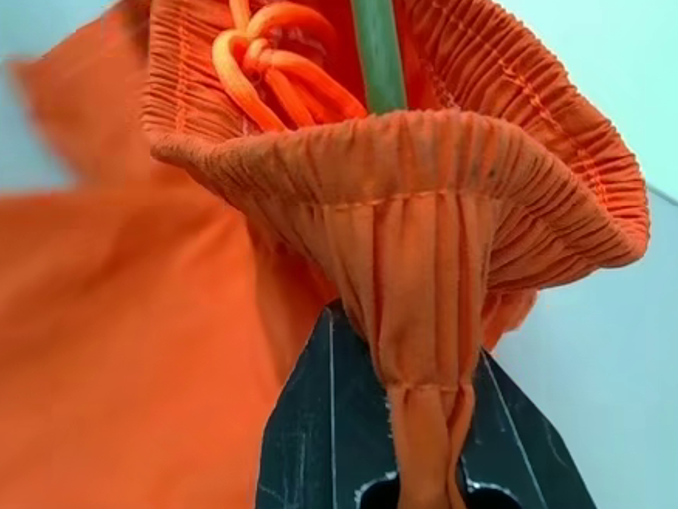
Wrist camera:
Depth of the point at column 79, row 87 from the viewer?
around 27cm
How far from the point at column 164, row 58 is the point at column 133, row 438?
around 13cm
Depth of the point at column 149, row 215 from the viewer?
around 23cm
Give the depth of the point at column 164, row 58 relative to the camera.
around 12cm
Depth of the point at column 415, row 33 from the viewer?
around 12cm
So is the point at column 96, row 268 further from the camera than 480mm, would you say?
nope
